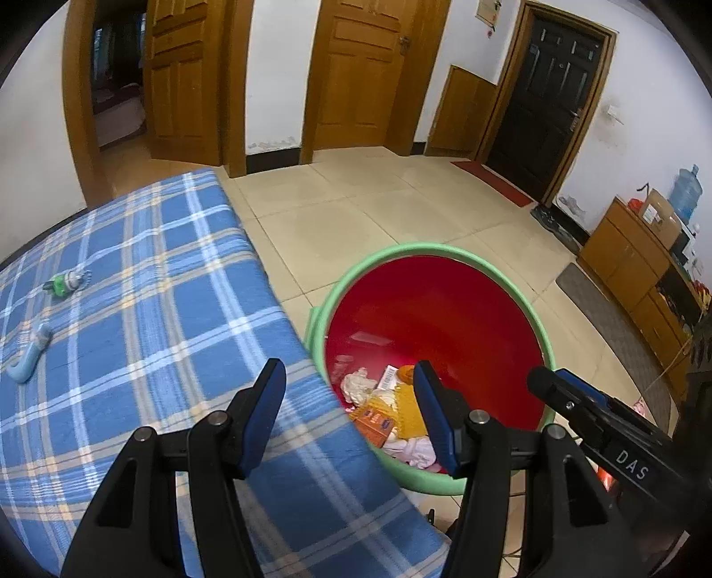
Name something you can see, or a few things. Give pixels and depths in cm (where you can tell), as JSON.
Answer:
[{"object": "water jug", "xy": [688, 194]}, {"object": "wooden cabinet", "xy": [637, 262]}, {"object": "orange box", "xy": [373, 421], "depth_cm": 33.2}, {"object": "red bin", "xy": [403, 251], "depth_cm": 28.3}, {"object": "blue checked tablecloth", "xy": [147, 311], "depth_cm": 17.0}]

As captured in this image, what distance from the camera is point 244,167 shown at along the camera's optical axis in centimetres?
138.8

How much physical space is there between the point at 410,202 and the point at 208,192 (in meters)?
1.361

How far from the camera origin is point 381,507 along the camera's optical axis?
0.119m

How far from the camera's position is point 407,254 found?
0.288 meters

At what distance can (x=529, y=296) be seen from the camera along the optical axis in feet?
3.704

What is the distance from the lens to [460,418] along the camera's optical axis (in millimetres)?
75

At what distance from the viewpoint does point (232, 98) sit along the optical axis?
102.7cm

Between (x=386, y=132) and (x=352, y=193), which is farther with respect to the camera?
(x=386, y=132)

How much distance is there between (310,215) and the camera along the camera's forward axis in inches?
48.88

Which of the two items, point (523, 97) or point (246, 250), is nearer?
point (246, 250)

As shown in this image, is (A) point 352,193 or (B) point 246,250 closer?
(B) point 246,250

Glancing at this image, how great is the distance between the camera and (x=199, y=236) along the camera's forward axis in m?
0.229

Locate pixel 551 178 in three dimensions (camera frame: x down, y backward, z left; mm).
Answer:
(-1057, -1854, -1820)

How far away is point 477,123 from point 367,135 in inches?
46.08

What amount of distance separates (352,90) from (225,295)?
78.22 inches

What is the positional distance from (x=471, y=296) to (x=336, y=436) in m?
0.241

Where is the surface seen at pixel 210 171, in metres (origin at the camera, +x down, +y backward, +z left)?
(-0.170, -0.315, 0.198)
